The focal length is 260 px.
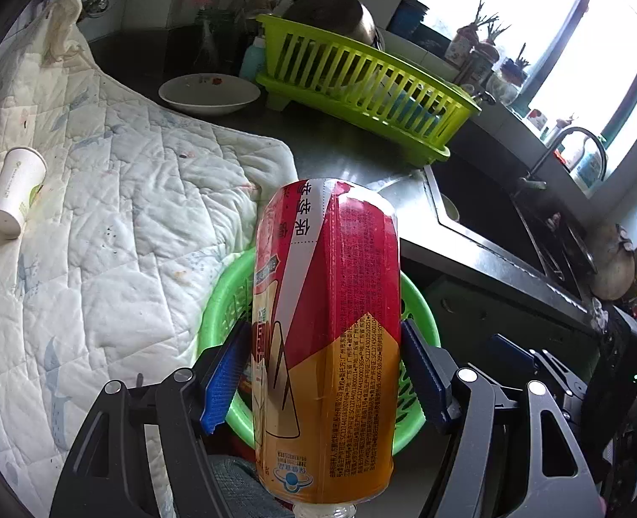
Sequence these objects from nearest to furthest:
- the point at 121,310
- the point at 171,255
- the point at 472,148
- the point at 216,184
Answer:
the point at 121,310
the point at 171,255
the point at 216,184
the point at 472,148

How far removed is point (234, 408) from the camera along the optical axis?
18.6 cm

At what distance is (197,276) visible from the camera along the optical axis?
0.664 ft

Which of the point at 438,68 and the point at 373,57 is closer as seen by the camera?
the point at 373,57

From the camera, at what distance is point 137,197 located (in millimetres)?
215

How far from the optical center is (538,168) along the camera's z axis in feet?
1.921

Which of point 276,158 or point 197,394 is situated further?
point 276,158

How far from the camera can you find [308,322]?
9.0 cm

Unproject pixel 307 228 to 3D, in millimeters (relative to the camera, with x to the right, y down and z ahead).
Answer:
(-4, -12, 101)

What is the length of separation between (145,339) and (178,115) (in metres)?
0.317

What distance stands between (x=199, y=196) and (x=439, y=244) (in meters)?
0.325

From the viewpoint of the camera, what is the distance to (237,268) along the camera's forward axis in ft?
0.848

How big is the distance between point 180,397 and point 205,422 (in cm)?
1.1

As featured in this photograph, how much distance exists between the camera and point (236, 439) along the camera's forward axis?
34.4 cm

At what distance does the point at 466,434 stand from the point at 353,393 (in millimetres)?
44

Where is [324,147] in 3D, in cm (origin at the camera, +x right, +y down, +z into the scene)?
(1.0, -18.0, 39.6)

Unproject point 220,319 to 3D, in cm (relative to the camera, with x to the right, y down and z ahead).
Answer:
(-9.3, 5.7, 23.1)

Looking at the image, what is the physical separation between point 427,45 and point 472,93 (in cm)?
19.9

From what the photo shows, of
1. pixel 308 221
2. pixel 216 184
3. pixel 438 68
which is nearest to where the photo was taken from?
pixel 308 221

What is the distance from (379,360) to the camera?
91mm

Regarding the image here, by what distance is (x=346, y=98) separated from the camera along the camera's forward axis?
39.0 centimetres

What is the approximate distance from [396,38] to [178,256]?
2.387 feet

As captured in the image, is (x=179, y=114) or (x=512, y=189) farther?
(x=512, y=189)
